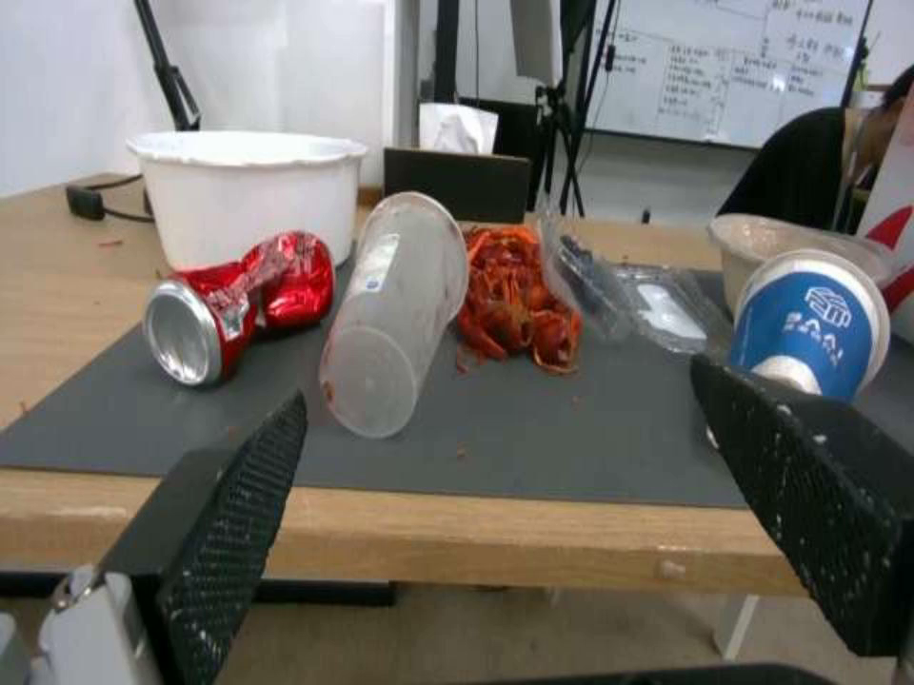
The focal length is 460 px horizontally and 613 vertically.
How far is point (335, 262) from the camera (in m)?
0.500
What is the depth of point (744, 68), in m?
2.397
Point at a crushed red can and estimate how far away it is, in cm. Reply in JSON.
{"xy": [205, 315], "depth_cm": 28.4}
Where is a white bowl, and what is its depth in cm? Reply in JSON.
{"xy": [227, 188], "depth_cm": 39.9}
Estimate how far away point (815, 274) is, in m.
0.312
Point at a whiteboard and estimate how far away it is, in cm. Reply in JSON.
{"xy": [722, 72], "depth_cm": 240.1}
